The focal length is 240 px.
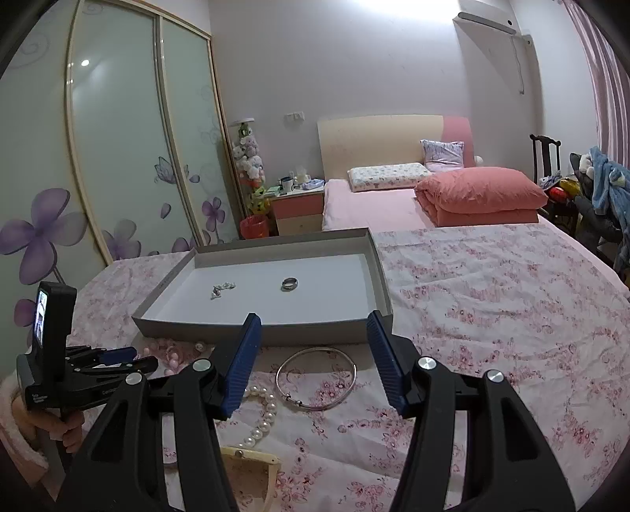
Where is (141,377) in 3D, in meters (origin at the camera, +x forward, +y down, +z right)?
(0.060, 0.042, -0.060)

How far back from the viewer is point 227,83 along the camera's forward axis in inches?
70.35

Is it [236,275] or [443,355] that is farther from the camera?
[236,275]

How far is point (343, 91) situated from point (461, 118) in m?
1.137

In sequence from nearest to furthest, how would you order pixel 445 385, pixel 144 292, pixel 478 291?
pixel 445 385 < pixel 478 291 < pixel 144 292

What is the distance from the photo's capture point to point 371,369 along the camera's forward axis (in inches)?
7.73

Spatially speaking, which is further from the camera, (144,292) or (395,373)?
(144,292)

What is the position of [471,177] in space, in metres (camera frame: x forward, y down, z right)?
(1.003, -0.397, 0.798)

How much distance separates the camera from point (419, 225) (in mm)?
1148

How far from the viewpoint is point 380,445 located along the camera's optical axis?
0.131 metres

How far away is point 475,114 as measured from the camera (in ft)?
5.566

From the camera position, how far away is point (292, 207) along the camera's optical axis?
199.3 centimetres

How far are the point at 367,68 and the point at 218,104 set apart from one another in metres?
1.419

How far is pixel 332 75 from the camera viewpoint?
67.87 inches

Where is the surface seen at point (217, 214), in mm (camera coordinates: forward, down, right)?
(1898, -350, -812)

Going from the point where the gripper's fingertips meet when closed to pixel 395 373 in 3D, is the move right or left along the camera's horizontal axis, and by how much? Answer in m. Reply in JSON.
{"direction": "right", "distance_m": 0.027}

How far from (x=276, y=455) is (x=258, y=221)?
211.4 cm

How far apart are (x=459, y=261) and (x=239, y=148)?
6.776 ft

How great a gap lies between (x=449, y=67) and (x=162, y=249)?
9.270 ft

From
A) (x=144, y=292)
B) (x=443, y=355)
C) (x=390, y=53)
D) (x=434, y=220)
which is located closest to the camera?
(x=443, y=355)

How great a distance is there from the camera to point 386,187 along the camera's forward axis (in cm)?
168.5

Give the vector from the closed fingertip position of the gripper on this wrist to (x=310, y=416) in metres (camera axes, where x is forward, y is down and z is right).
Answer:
(0.035, 0.091, -0.004)

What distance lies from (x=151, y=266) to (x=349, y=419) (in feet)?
1.739

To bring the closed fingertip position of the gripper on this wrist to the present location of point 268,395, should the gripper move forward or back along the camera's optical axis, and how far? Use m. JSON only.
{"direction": "forward", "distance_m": 0.057}

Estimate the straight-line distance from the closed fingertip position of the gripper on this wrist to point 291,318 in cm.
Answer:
15.1

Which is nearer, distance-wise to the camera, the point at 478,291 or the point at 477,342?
the point at 477,342

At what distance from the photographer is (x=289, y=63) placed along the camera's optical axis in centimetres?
168.5
